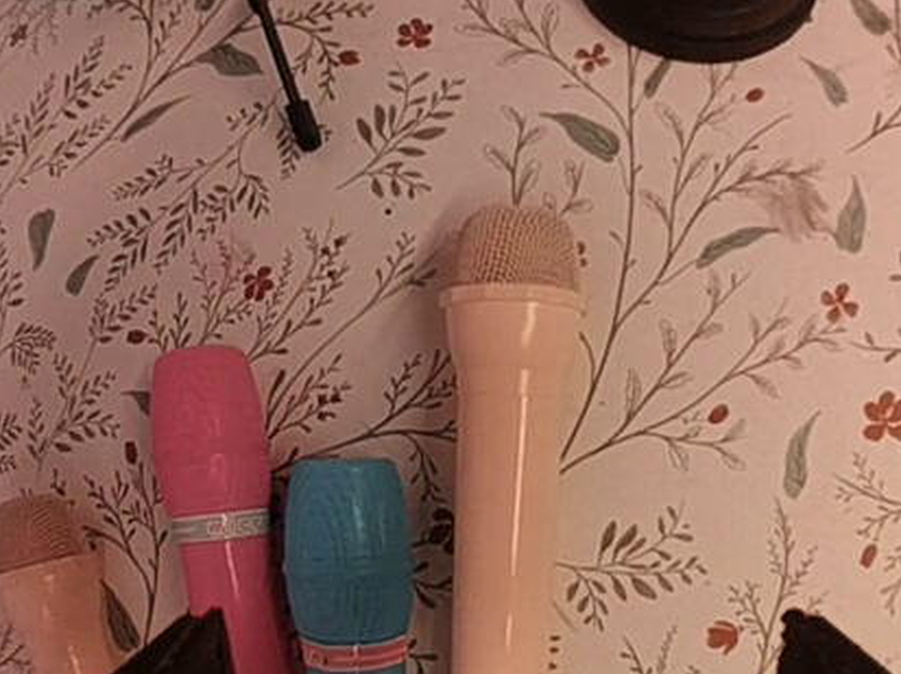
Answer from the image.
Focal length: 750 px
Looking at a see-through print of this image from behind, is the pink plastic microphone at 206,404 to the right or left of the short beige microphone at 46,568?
Left

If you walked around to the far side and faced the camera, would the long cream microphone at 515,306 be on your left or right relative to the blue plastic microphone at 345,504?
Left

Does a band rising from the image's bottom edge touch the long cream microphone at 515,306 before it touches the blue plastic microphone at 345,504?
No

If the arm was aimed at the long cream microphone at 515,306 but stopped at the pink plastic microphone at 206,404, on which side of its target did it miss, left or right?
Left

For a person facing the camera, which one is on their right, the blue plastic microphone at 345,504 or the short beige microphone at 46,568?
The short beige microphone

